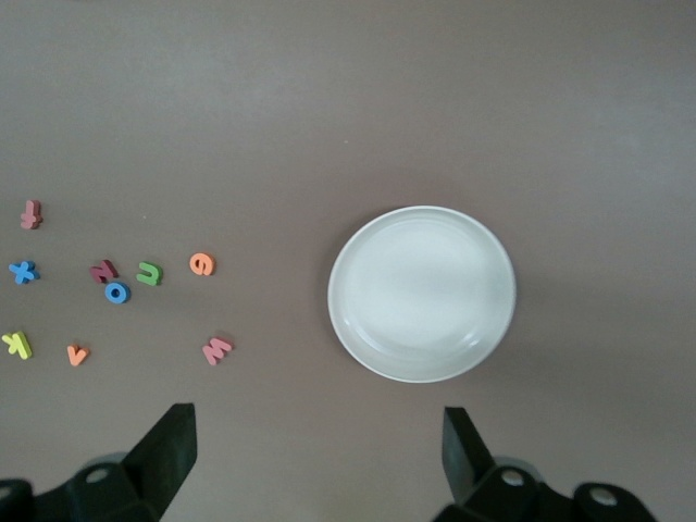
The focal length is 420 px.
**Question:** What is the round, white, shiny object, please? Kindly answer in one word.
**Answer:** Plate

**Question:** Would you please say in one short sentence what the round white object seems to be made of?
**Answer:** It seems to be made of glazed ceramic.

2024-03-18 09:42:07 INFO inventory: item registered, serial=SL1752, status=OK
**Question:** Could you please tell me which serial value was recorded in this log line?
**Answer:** The serial is SL1752

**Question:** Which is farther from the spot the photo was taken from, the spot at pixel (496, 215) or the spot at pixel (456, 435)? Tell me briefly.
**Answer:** Probably the spot at pixel (496, 215).

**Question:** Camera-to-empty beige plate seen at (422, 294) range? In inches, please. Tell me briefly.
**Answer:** That's 18.4 inches.

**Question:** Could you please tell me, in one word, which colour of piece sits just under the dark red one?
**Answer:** Blue

